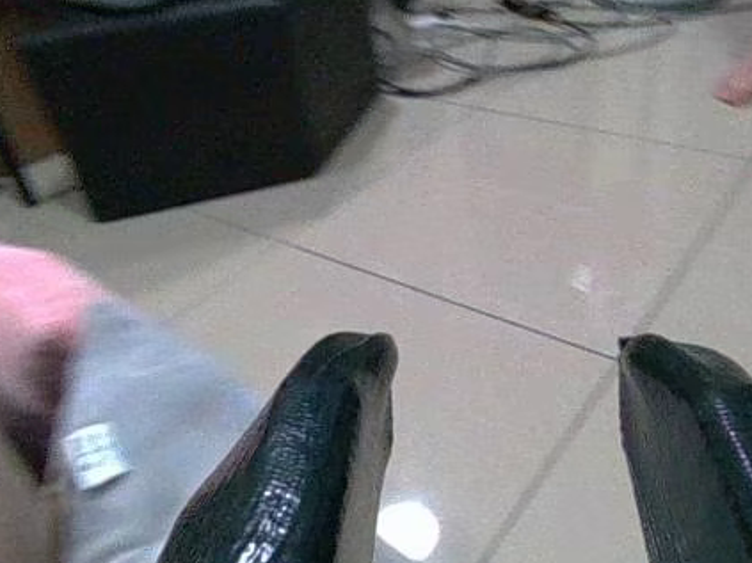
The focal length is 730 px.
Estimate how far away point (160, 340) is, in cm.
36.4
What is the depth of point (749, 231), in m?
0.967
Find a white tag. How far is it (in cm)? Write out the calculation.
Position in the image: (93, 451)
Edges: (69, 465), (118, 445)
Apparent size = sqrt((118 - 69)^2 + (465 - 445)^2) = 53 px
True size: about 2.1 cm
Depth = focal length * true size / apparent size = 730 * 2.1 / 53 = 28.9 cm
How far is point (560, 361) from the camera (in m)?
0.821
